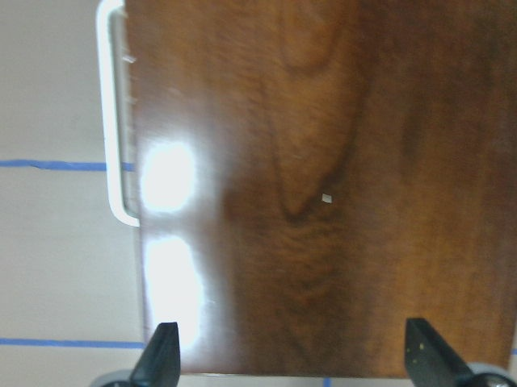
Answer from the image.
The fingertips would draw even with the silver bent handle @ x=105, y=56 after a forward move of 16 centimetres.
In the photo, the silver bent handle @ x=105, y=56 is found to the left of the gripper.
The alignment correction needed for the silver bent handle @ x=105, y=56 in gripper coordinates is 14 centimetres to the left and 15 centimetres up.
